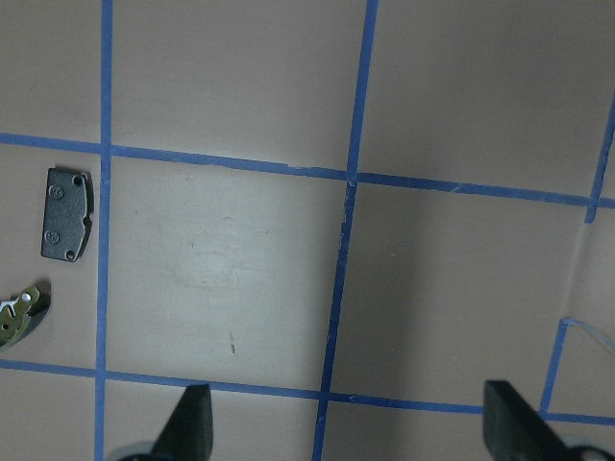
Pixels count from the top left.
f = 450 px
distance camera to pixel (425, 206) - 44 centimeters.
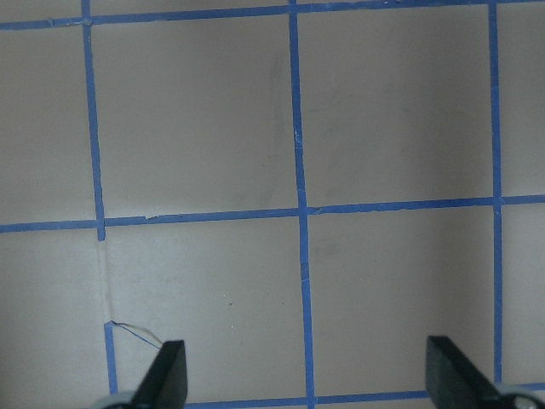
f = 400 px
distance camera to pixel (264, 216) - 48 centimeters.
